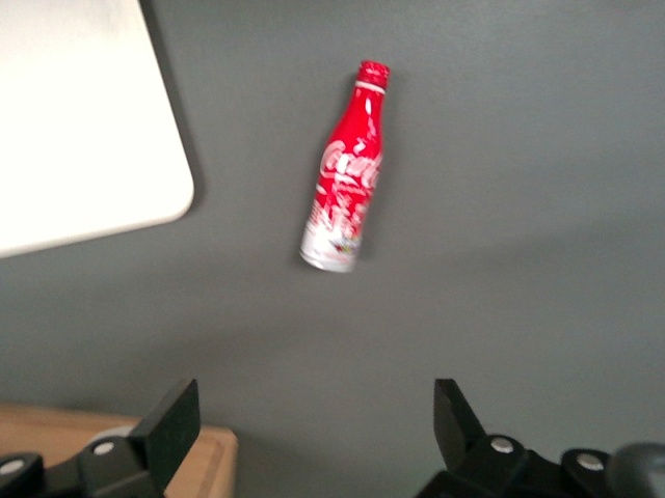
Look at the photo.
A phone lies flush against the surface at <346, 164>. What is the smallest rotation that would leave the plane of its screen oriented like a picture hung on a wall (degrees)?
80
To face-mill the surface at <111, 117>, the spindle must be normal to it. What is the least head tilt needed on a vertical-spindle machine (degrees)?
1
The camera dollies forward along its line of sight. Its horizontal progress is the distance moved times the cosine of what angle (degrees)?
74
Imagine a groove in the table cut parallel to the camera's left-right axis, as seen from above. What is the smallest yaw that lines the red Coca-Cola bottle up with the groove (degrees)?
76
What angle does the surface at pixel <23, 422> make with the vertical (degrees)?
7
